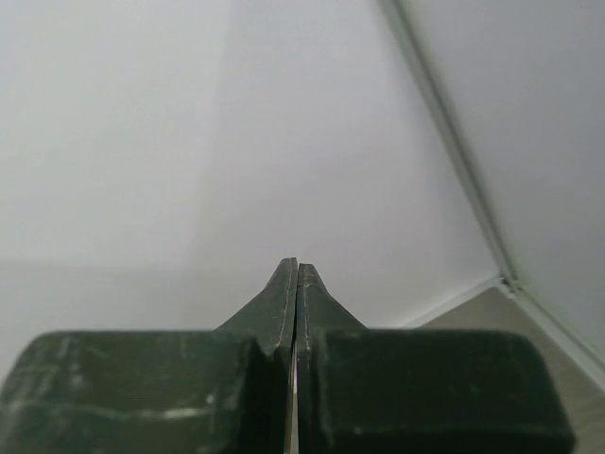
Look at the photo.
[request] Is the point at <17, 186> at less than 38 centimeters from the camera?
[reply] No
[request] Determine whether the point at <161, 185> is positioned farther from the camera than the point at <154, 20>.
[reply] Yes
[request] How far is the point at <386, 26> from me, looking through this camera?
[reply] 59.0 centimeters
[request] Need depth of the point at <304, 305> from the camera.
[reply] 9.5 centimeters
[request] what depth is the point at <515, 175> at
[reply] 51.3 centimeters
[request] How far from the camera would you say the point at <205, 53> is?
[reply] 57.0 centimeters
